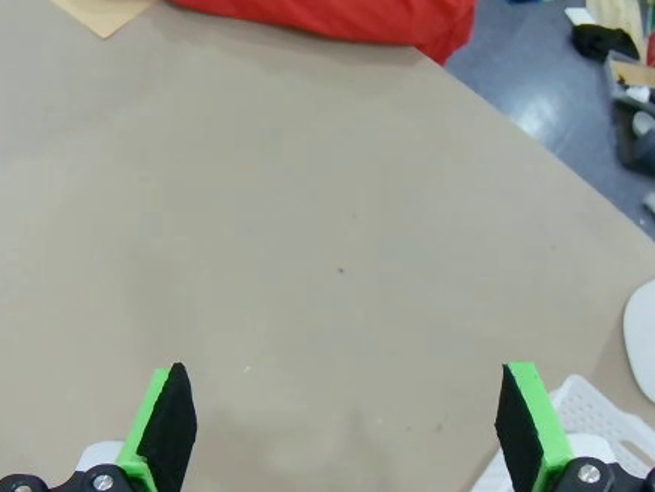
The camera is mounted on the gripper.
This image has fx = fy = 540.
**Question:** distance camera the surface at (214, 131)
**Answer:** 49.0 centimetres.

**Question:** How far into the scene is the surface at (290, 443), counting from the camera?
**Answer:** 40.1 centimetres.

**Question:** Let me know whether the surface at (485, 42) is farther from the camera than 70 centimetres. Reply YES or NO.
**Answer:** YES.

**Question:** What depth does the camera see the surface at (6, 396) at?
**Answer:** 37.7 centimetres.

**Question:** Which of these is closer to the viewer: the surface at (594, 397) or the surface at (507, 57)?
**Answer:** The surface at (594, 397).

